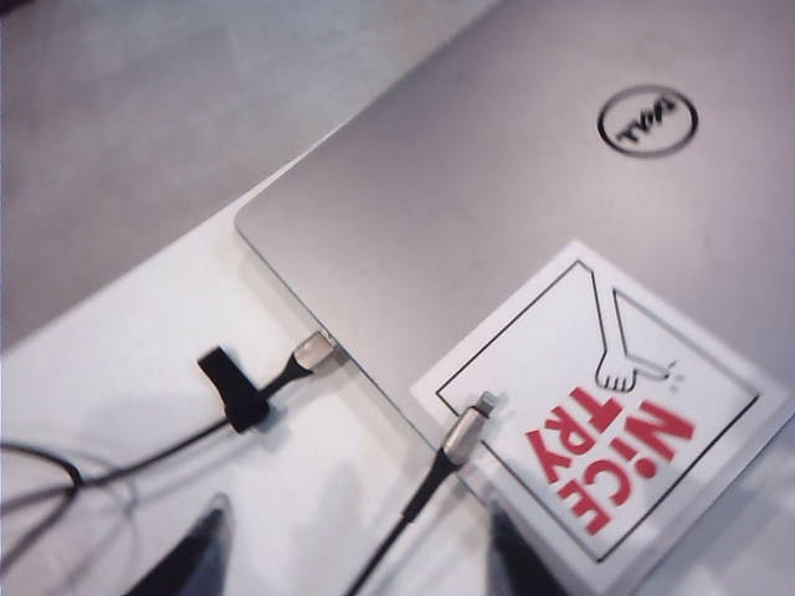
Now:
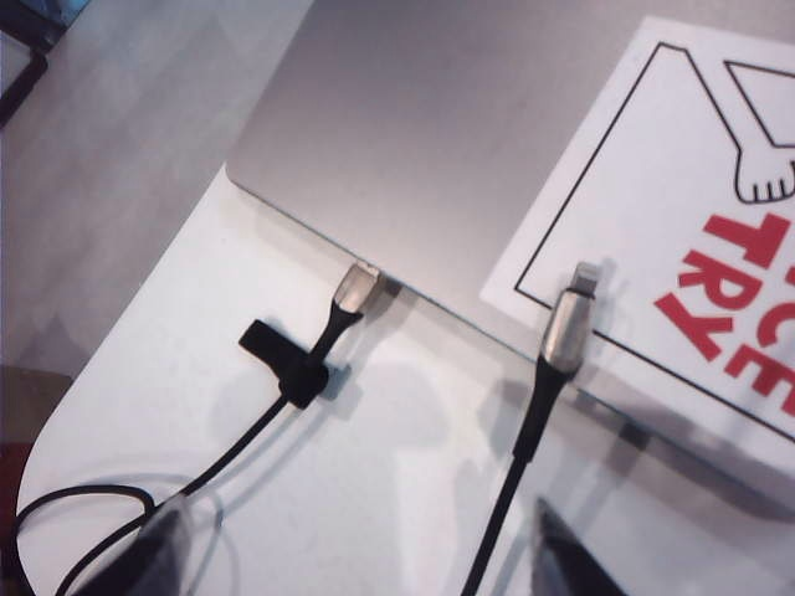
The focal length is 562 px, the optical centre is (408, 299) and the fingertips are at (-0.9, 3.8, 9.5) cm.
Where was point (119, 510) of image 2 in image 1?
[37, 476]
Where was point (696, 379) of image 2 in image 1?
[538, 493]
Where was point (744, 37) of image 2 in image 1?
[628, 278]
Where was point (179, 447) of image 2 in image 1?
[110, 434]
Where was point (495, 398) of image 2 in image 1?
[397, 468]
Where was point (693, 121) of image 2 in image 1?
[583, 320]
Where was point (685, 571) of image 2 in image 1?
out of view
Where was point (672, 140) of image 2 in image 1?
[567, 328]
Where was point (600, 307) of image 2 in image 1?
[490, 425]
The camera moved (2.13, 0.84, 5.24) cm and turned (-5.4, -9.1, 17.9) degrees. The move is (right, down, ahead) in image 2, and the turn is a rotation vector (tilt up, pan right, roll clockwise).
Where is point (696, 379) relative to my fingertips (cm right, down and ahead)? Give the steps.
Match in image 1: (538, 493)
Lens distortion: small, but the parallax is too slight for a reliable depth
Depth by eye ≈ 12.9 cm
Right of the camera = (x - centre x) * depth / focal length = (696 - 408) * 12.9 / 562 = 6.6 cm
Down from the camera = (y - centre y) * depth / focal length = (379 - 299) * 12.9 / 562 = 1.8 cm
Offset = (right, down, depth) - fingertips = (6.6, 1.8, 12.9) - (-0.9, 3.8, 9.5) = (7.5, -2.0, 3.4) cm
Would closing now pinch that exact spot? no
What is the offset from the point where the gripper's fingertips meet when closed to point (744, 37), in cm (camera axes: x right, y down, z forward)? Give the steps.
Match in image 1: (628, 278)
Lens distortion: small
Without the rotation = (628, 278) rotated by (5.4, 9.1, -17.9) degrees = (713, 134)
Shift in y = 134 - 37 = 97 px
Pixels from centre = 134 - 299 = -165 px
Depth = (focal length * move down - pixels from centre * move ahead) / shift = (562 * 0.84 - (-165) * 5.24) / 97 = (472.08 - (-864.6)) / 97 = 1336.68 / 97 = 13.8 cm
Right of the camera = (x - centre x) * depth / focal length = (744 - 408) * 13.8 / 562 = 8.3 cm
Down from the camera = (y - centre y) * depth / focal length = (37 - 299) * 13.8 / 562 = -6.4 cm
Offset = (right, down, depth) - fingertips = (8.3, -6.4, 13.8) - (-0.9, 3.8, 9.5) = (9.2, -10.2, 4.3) cm
Would closing now pinch that exact spot? no
